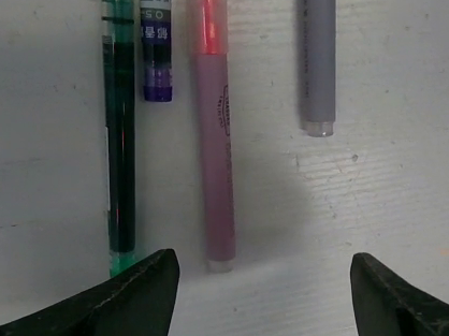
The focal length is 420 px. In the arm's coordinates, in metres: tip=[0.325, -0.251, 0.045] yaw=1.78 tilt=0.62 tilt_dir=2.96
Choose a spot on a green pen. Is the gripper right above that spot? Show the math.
Green pen: at (119, 166)
Where the gripper would land: (249, 236)
Offset right in the picture ≈ -0.045 m
Offset up in the picture ≈ 0.033 m
Picture right, in the arm's axes = (cos(yaw), sin(yaw)) = (cos(1.78), sin(1.78)) = (-0.208, 0.978)
Picture up, in the arm's axes = (-sin(yaw), cos(yaw)) = (-0.978, -0.208)
Move = offset right × picture right + offset up × picture up = -0.045 × (-0.208, 0.978) + 0.033 × (-0.978, -0.208) = (-0.023, -0.051) m
New position = tip + move = (0.325, -0.251) + (-0.023, -0.051) = (0.302, -0.302) m
Distance to move = √((-0.023)² + (-0.051)²) = 0.056 m
Lined up (within 0.02 m)? 0.056 ≥ 0.02, so no
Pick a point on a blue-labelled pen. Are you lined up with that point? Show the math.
Blue-labelled pen: at (155, 38)
Where the gripper would land: (249, 236)
Offset right in the picture ≈ -0.030 m
Offset up in the picture ≈ 0.074 m
Picture right, in the arm's axes = (cos(yaw), sin(yaw)) = (cos(1.78), sin(1.78)) = (-0.208, 0.978)
Picture up, in the arm's axes = (-sin(yaw), cos(yaw)) = (-0.978, -0.208)
Move = offset right × picture right + offset up × picture up = -0.030 × (-0.208, 0.978) + 0.074 × (-0.978, -0.208) = (-0.066, -0.045) m
New position = tip + move = (0.325, -0.251) + (-0.066, -0.045) = (0.259, -0.296) m
Distance to move = √((-0.066)² + (-0.045)²) = 0.080 m
Lined up (within 0.02 m)? 0.080 ≥ 0.02, so no
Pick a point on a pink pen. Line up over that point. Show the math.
Pink pen: at (216, 145)
Where the gripper would land: (249, 236)
Offset right in the picture ≈ -0.012 m
Offset up in the picture ≈ 0.039 m
Picture right, in the arm's axes = (cos(yaw), sin(yaw)) = (cos(1.78), sin(1.78)) = (-0.208, 0.978)
Picture up, in the arm's axes = (-sin(yaw), cos(yaw)) = (-0.978, -0.208)
Move = offset right × picture right + offset up × picture up = -0.012 × (-0.208, 0.978) + 0.039 × (-0.978, -0.208) = (-0.036, -0.020) m
New position = tip + move = (0.325, -0.251) + (-0.036, -0.020) = (0.289, -0.271) m
Distance to move = √((-0.036)² + (-0.020)²) = 0.041 m
Already lined up (within 0.02 m)? 0.041 ≥ 0.02, so no
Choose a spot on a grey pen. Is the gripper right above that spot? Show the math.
Grey pen: at (317, 48)
Where the gripper would land: (249, 236)
Offset right in the picture ≈ 0.023 m
Offset up in the picture ≈ 0.072 m
Picture right, in the arm's axes = (cos(yaw), sin(yaw)) = (cos(1.78), sin(1.78)) = (-0.208, 0.978)
Picture up, in the arm's axes = (-sin(yaw), cos(yaw)) = (-0.978, -0.208)
Move = offset right × picture right + offset up × picture up = 0.023 × (-0.208, 0.978) + 0.072 × (-0.978, -0.208) = (-0.075, 0.008) m
New position = tip + move = (0.325, -0.251) + (-0.075, 0.008) = (0.250, -0.243) m
Distance to move = √((-0.075)² + 0.008²) = 0.075 m
Lined up (within 0.02 m)? 0.075 ≥ 0.02, so no
